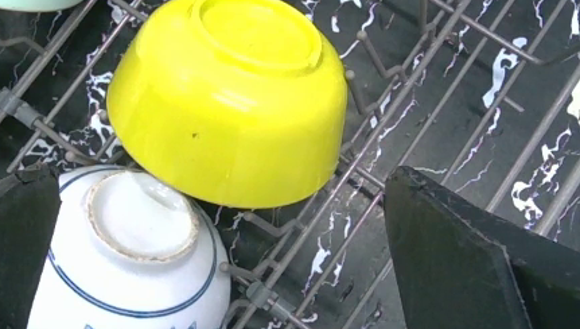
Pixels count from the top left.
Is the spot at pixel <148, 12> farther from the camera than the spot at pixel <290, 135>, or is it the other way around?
the spot at pixel <148, 12>
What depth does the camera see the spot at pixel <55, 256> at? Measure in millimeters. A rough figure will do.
~219 mm
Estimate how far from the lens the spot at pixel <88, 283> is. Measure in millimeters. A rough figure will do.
~217 mm
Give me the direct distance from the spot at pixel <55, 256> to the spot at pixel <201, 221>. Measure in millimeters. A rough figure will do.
~63 mm
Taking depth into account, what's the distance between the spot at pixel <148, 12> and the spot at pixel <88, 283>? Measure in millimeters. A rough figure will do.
~222 mm
